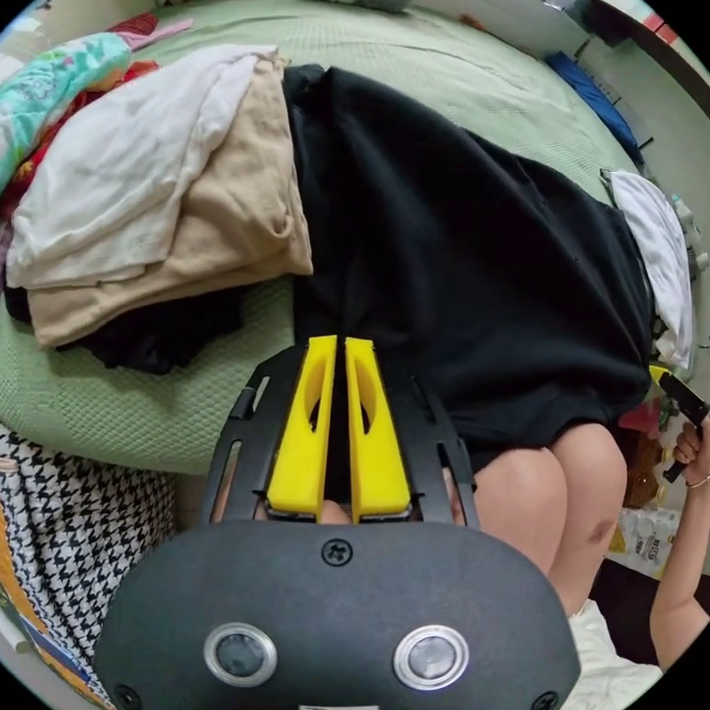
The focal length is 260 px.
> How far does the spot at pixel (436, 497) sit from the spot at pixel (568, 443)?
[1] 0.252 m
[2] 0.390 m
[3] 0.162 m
1
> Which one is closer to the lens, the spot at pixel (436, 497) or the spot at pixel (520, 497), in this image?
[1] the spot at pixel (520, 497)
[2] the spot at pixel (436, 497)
2
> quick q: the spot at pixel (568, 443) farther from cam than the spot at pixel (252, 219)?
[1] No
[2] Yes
2
